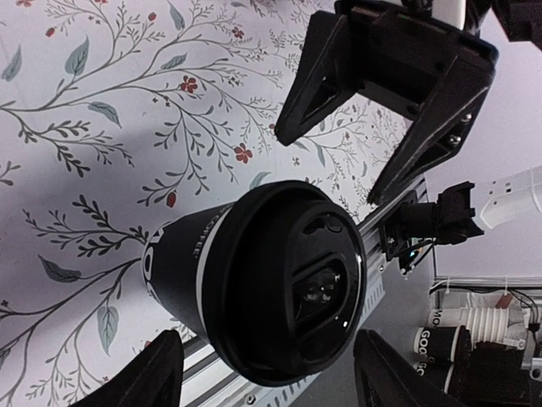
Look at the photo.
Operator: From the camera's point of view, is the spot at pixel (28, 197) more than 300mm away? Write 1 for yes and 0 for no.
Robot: 0
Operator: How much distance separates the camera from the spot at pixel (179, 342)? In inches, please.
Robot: approximately 3.6in
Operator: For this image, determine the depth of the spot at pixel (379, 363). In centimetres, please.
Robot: approximately 7.2cm
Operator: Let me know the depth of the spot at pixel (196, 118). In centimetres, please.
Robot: approximately 21.1cm
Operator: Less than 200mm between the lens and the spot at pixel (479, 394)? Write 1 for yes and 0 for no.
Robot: 0
